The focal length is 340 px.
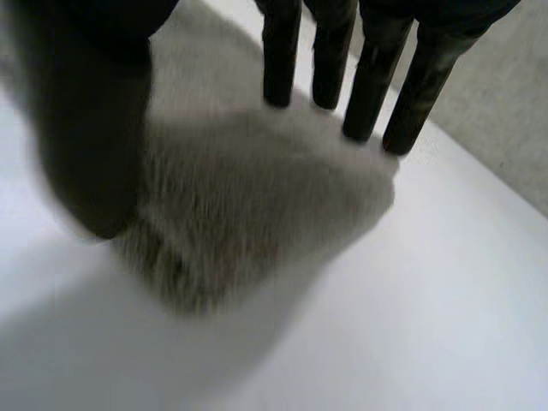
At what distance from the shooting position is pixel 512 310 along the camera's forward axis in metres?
0.265

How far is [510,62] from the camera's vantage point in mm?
521

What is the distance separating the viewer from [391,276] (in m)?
0.226

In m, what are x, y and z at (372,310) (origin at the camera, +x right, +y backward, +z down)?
(0.060, -0.197, 0.063)

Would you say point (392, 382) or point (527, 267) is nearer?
point (392, 382)

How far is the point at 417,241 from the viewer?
28.1cm

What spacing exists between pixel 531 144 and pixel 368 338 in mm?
536

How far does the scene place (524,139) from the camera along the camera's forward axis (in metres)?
0.540

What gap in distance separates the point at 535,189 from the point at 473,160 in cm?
10.5

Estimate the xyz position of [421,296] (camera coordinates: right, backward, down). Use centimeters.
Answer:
(10.1, -22.5, 6.3)

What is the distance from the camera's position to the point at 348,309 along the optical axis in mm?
189

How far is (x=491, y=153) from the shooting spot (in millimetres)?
572

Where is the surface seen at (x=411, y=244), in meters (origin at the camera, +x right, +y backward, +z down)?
(0.114, -0.273, 0.034)

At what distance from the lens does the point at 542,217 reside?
0.544 m

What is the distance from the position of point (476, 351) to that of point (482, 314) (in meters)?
0.041

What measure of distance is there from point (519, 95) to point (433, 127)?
0.129 m

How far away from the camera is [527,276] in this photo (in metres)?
0.336

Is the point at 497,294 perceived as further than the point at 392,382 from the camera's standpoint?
Yes

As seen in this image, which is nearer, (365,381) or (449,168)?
(365,381)

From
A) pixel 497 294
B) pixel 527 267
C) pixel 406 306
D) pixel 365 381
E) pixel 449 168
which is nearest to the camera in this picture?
pixel 365 381

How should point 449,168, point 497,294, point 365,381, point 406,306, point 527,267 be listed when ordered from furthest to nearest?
point 449,168 > point 527,267 > point 497,294 > point 406,306 > point 365,381

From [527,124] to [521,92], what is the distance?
0.051 metres

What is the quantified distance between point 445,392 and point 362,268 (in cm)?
7.9
